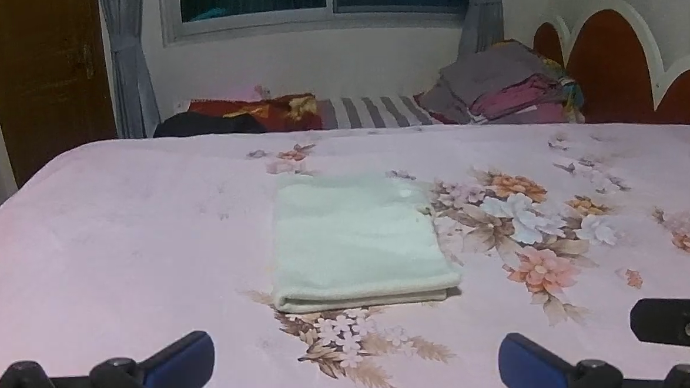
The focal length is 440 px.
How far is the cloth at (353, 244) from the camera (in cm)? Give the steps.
Real span ~ 18.2 cm
Endpoints: (275, 244), (437, 244)
Span in pixels = 437 - 275 = 162 px
Depth = focal length * real span / span in pixels = 440 * 18.2 / 162 = 49.4 cm
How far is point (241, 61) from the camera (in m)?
2.072
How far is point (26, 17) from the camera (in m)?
1.651
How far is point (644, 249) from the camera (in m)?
0.506
